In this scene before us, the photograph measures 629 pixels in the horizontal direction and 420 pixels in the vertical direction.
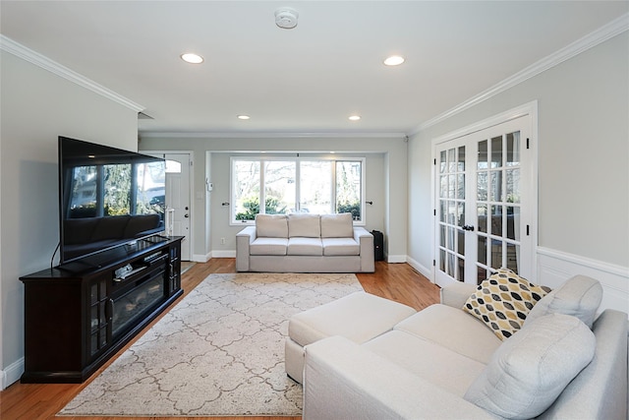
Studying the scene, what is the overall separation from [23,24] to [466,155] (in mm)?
3863

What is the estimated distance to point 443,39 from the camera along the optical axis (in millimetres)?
1942

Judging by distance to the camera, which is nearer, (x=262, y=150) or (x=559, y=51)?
(x=559, y=51)

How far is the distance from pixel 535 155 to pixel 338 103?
78.7 inches

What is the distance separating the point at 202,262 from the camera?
5270 mm

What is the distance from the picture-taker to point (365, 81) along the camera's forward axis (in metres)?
2.69

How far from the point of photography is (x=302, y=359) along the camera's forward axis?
1872 millimetres

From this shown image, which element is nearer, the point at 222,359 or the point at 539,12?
the point at 539,12

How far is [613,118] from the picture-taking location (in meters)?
1.78

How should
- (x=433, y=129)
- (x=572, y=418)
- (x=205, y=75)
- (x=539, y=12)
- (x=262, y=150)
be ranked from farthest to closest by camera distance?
(x=262, y=150) → (x=433, y=129) → (x=205, y=75) → (x=539, y=12) → (x=572, y=418)

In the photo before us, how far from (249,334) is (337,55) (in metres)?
2.43

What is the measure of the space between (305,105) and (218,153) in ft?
9.02

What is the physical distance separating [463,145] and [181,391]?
3558 mm

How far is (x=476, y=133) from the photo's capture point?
3176 millimetres

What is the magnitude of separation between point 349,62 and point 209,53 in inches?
41.5

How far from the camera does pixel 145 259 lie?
292 cm

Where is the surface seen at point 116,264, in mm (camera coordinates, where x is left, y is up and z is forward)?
(1573, -429, 2334)

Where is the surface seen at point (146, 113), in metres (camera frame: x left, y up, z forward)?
(2.22, 1.28, 3.90)

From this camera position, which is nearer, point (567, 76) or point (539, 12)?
point (539, 12)

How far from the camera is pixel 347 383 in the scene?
1.07 meters

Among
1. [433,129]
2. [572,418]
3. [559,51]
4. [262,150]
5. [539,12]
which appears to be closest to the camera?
[572,418]

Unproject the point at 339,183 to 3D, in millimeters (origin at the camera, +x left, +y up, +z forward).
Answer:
(-495, 525, 5809)

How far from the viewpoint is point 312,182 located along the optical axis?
5785mm
